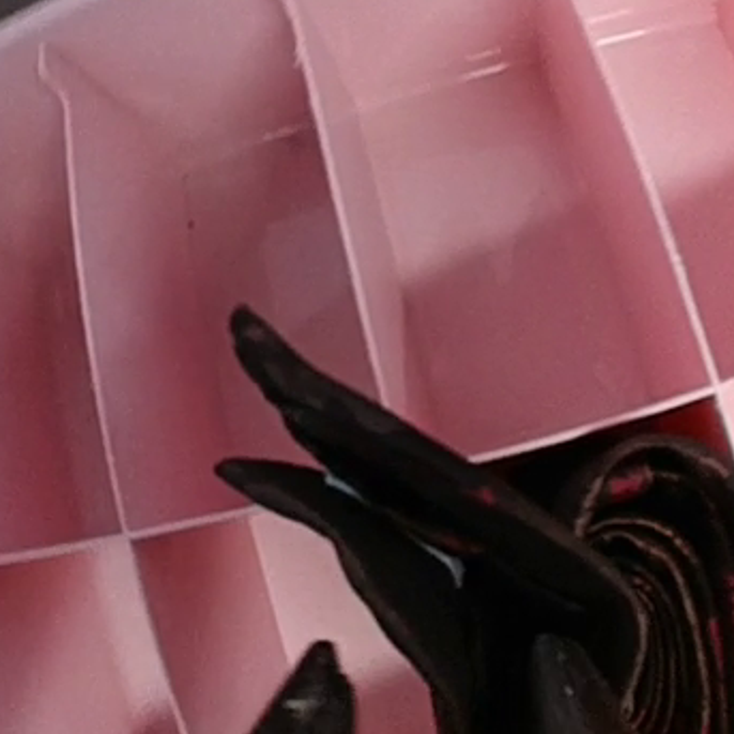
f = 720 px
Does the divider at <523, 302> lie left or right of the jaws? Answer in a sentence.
To reach the divider at <523, 302>, the hand has to go right.
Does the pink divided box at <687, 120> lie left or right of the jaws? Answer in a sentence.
To reach the pink divided box at <687, 120>, the hand has to go right.
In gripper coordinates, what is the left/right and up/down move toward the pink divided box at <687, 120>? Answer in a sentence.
The alignment correction needed for the pink divided box at <687, 120> in the gripper's frame is 71 millimetres to the right and 51 millimetres up.
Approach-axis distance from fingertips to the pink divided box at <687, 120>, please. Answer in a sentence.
The approach-axis offset between the TCP and the pink divided box at <687, 120> is 140 millimetres.
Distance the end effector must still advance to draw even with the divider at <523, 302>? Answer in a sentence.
The approach-axis offset between the TCP and the divider at <523, 302> is 114 millimetres.
